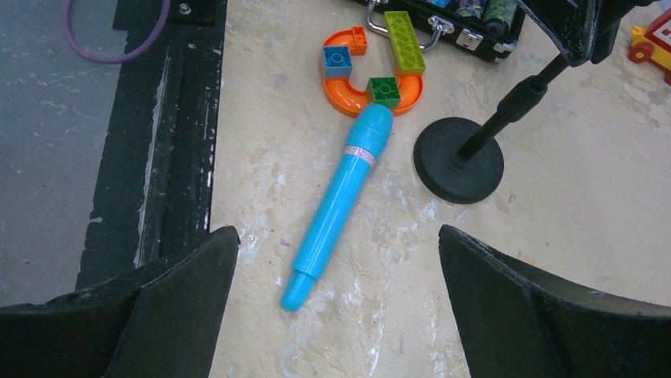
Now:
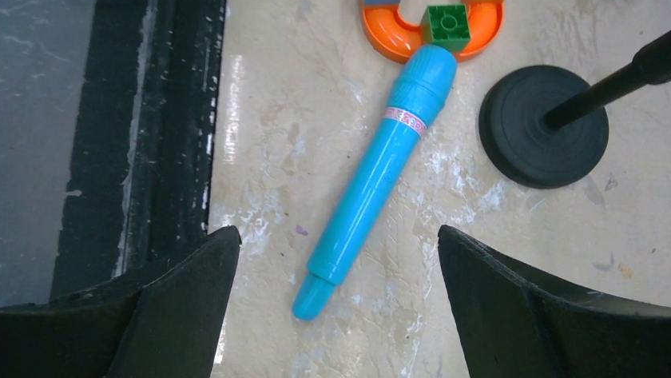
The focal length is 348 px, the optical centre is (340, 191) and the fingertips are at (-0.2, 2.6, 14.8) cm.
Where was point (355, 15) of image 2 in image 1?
[318, 85]
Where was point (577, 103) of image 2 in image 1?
[475, 139]
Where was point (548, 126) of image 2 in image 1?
[461, 158]
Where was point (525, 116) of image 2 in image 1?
[445, 152]
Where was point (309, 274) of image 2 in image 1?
[293, 272]
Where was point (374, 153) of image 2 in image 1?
[338, 179]
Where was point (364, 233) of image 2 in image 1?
[334, 238]
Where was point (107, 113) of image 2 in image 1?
[126, 157]
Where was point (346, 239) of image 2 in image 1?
[321, 241]
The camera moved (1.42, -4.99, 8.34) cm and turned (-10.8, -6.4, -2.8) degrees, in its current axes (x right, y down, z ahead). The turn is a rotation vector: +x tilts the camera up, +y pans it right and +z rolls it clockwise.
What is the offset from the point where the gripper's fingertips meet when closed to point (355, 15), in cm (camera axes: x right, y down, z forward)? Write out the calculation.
Same point in image 1: (318, 85)
Lens distortion: small
With the camera's turn undone = (318, 85) rotated by (10.8, 6.4, 2.8) degrees = (364, 8)
Disparity in x = 364 − 355 = 9 px, too small to triangulate
Depth ≈ 31.6 cm
Right of the camera = (x − centre x) × depth / focal length = (355 − 340) × 31.6 / 348 = 1.4 cm
Down from the camera = (y − centre y) × depth / focal length = (15 − 191) × 31.6 / 348 = -16.0 cm
From the fingertips = (right, down, depth) − fingertips = (1.4, -16.0, 31.6) − (-0.2, 2.6, 14.8) = (1.6, -18.6, 16.8) cm
If I closed now, would that point be between the fingertips? no
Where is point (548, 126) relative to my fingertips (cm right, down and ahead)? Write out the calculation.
Same point in image 1: (461, 158)
Lens distortion: small
With the camera's turn undone = (461, 158) rotated by (10.8, 6.4, 2.8) degrees = (515, 94)
Disparity in x = 515 − 548 = -33 px
Pixels from centre = 515 − 340 = 175 px
Depth = (focal length × move right − pixels from centre × move ahead) / disparity = (348 × 1.42 − 175 × 8.34) / (-33) = (494.16 − 1459.5) / (-33) = -965.34 / (-33) = 29.3 cm
Right of the camera ≈ 17.7 cm
Down from the camera ≈ -5.5 cm
From the fingertips = (right, down, depth) − fingertips = (17.7, -5.5, 29.3) − (-0.2, 2.6, 14.8) = (17.9, -8.1, 14.5) cm
If I closed now, would that point be between the fingertips? no
